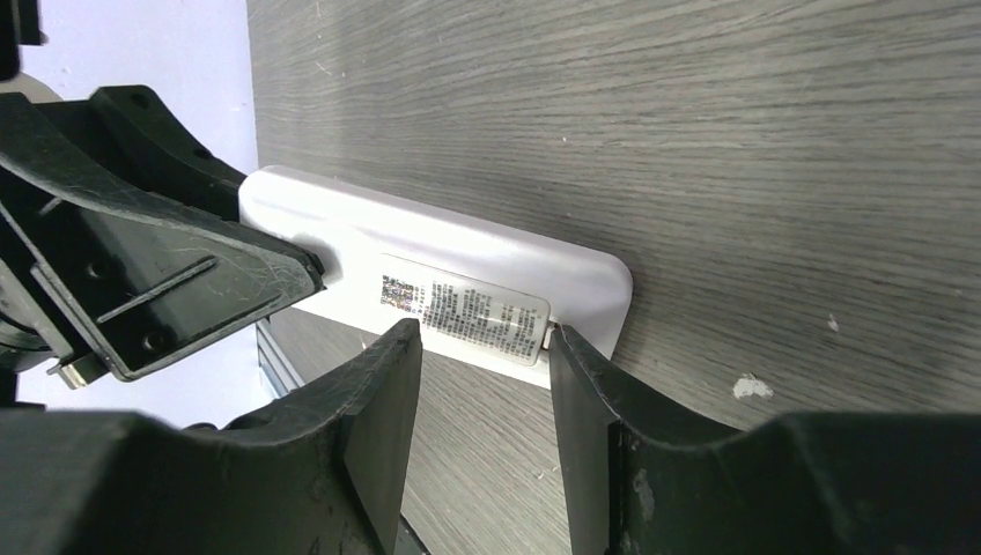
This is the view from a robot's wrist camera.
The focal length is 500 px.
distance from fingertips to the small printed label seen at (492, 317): 0.6 cm.
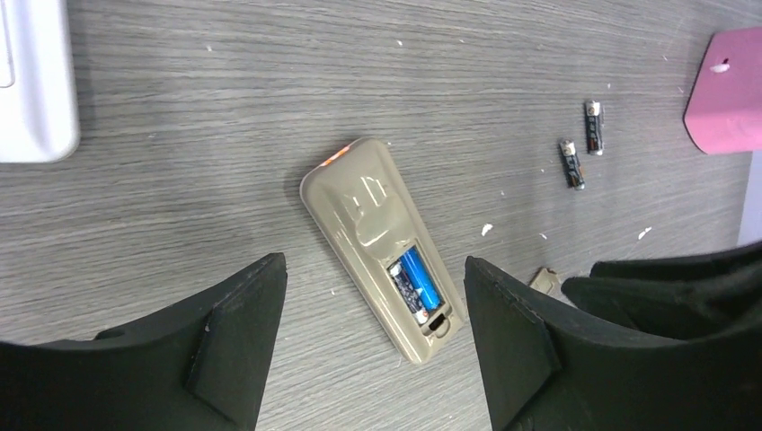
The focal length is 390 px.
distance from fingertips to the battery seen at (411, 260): 6.1 cm.
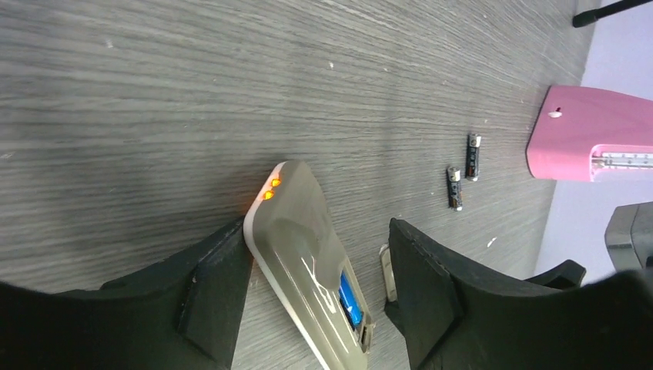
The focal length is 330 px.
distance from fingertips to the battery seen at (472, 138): 20.2 cm.
